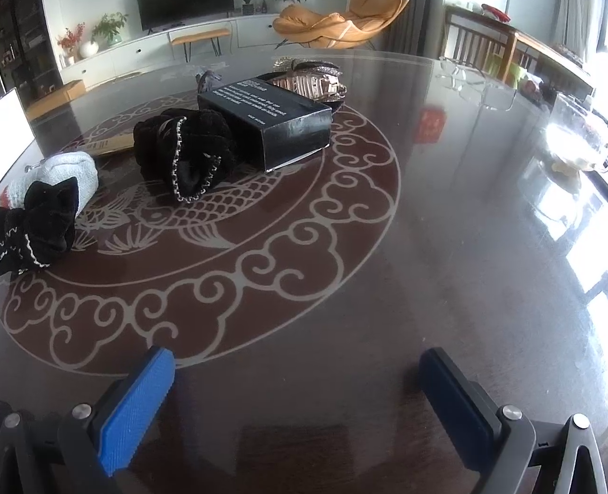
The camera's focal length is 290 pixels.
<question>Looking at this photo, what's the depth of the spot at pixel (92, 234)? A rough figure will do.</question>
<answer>around 146mm</answer>
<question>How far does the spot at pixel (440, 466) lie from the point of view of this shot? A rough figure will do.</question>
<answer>around 78mm</answer>
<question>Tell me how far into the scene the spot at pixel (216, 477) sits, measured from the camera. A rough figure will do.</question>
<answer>around 75mm</answer>
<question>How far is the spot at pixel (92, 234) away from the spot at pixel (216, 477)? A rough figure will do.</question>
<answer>around 152mm</answer>
